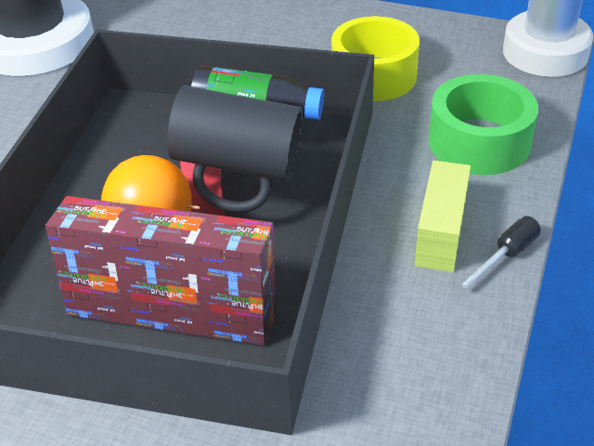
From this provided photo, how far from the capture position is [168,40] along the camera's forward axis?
89.8 cm

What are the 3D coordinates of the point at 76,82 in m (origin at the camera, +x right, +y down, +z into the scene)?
(-0.225, -0.144, 0.873)

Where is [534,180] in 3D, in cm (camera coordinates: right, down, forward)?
(23.0, -4.1, 82.9)

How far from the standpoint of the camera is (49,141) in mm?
831

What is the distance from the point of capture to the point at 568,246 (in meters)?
1.734

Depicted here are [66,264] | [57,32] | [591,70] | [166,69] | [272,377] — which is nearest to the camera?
[272,377]

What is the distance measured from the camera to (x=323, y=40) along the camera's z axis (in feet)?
3.353

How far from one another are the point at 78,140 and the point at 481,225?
0.421 metres

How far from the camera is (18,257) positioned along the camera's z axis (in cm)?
77.2

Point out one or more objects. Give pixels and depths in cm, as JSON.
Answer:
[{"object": "mug", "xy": [234, 139], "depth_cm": 71.6}, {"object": "screwdriver", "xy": [510, 244], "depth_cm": 74.3}, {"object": "block", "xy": [442, 216], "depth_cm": 73.1}]

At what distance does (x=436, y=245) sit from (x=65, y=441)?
338mm

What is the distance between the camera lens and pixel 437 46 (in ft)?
3.294

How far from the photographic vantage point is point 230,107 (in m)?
0.722

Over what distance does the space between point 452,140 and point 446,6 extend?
1713mm

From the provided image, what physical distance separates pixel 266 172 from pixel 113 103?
0.286m

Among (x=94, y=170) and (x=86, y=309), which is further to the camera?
(x=94, y=170)

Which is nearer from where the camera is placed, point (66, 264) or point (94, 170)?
point (66, 264)

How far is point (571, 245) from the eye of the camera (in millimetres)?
1736
